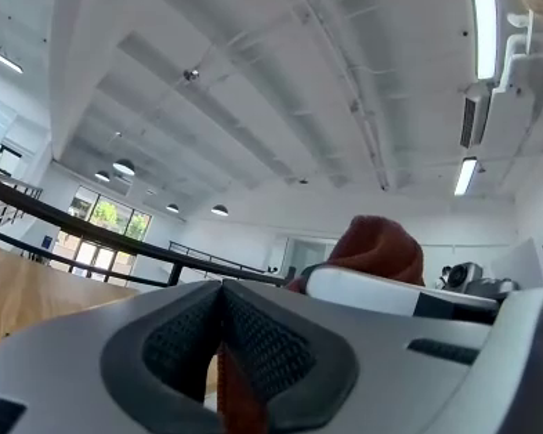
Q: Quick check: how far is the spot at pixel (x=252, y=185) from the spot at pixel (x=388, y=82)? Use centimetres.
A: approximately 521.2 cm
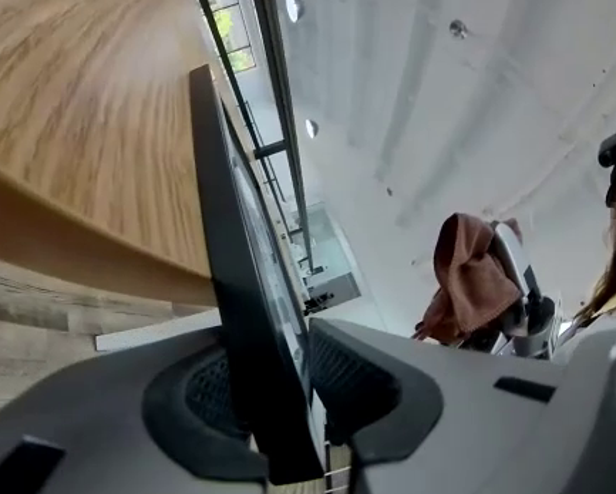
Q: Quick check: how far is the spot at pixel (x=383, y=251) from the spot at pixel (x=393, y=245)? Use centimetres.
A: approximately 46.0 cm
